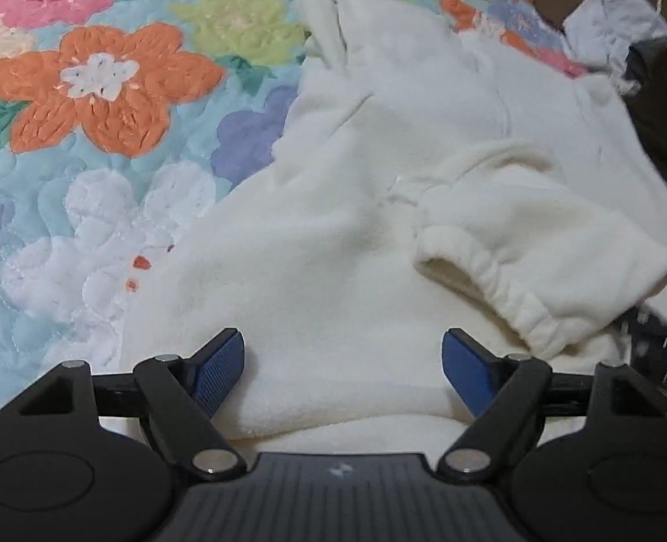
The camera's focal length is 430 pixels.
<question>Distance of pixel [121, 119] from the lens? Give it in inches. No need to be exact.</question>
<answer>10 inches</answer>
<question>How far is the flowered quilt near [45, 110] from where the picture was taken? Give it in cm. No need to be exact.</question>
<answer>23 centimeters</answer>
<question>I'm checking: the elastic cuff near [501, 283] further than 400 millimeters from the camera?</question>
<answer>No</answer>
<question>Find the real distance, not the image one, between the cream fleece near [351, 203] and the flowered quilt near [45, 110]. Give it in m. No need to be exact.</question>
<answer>0.22 meters</answer>
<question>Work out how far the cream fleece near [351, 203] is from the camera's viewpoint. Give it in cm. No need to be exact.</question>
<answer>22 centimeters</answer>
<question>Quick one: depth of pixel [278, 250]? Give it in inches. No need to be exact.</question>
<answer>7 inches</answer>
